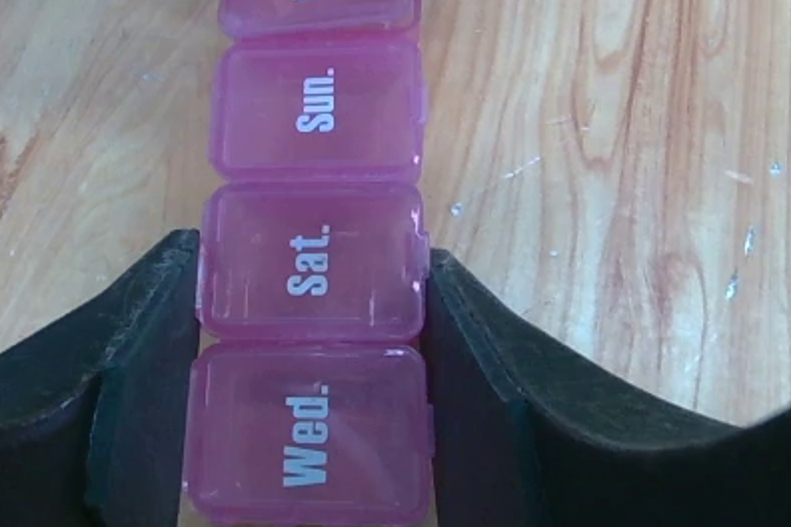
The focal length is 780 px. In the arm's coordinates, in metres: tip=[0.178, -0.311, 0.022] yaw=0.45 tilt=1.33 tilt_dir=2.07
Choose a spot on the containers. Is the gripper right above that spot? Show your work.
Containers: at (316, 104)
Spot straight below the gripper: (314, 257)
Gap right in the picture ~ 0.002 m
Gap up in the picture ~ 0.023 m
Picture right, in the arm's axes = (cos(yaw), sin(yaw)) = (cos(0.45), sin(0.45)) = (0.900, 0.435)
Picture up, in the arm's axes = (-sin(yaw), cos(yaw)) = (-0.435, 0.900)
Move = gap right * picture right + gap up * picture up = 0.002 * (0.900, 0.435) + 0.023 * (-0.435, 0.900) = (-0.008, 0.022) m
Goal = tip + move = (0.178, -0.311) + (-0.008, 0.022) = (0.170, -0.289) m
Distance to move = sqrt((-0.008)**2 + 0.022**2) = 0.023 m
Lined up (within 0.02 m)? 0.023 >= 0.02, so no
